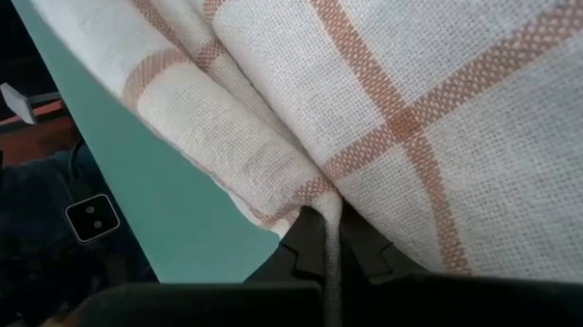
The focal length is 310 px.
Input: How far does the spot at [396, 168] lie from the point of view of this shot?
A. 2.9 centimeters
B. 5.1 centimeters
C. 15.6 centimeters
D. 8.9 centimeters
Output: D
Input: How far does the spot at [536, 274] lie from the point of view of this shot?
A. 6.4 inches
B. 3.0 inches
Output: B
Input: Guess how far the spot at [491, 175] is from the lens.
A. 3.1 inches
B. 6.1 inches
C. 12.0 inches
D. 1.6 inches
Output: A
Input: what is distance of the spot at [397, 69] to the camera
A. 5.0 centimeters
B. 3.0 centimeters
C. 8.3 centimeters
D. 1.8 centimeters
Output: C
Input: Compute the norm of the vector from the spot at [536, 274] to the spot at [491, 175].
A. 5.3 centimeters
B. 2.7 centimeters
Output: B
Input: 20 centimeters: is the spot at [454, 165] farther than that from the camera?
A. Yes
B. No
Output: B
